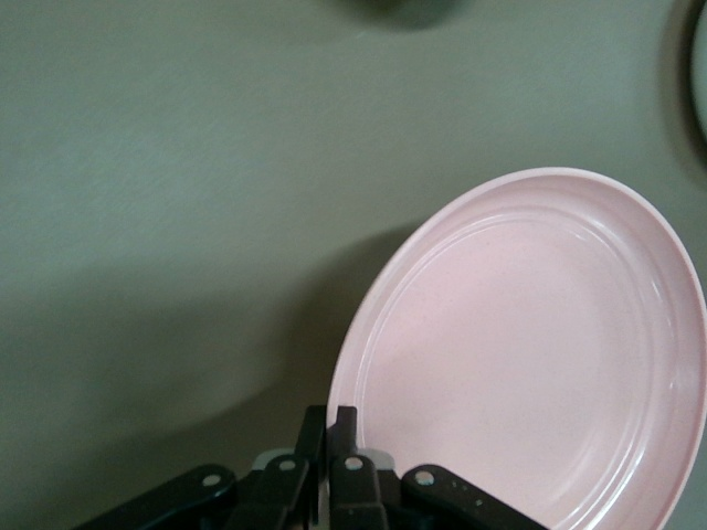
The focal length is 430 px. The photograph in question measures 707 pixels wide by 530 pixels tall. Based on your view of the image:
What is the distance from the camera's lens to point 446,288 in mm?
172

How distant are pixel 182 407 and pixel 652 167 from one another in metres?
0.398

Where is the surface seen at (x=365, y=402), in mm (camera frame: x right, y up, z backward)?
(3, -50, -163)

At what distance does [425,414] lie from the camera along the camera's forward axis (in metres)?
0.174

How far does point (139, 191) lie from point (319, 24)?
0.127 meters

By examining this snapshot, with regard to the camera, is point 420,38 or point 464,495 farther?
point 420,38

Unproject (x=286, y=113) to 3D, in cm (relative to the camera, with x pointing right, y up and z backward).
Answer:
(-3.6, 8.1, -21.9)

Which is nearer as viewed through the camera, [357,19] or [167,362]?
[167,362]

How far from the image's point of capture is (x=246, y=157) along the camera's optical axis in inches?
8.32

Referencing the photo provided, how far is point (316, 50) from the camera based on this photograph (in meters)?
0.225

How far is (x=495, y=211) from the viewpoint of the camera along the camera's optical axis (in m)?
0.172

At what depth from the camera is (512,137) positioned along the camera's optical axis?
0.944 feet

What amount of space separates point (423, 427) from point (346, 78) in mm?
182

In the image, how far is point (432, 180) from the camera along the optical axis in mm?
260

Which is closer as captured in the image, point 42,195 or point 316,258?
point 42,195

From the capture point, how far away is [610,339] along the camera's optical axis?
20.3cm

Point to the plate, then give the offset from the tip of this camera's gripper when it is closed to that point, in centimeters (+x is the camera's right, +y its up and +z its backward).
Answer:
[530, 353], offset (8.8, 2.5, -2.6)

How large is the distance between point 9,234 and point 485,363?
203 mm
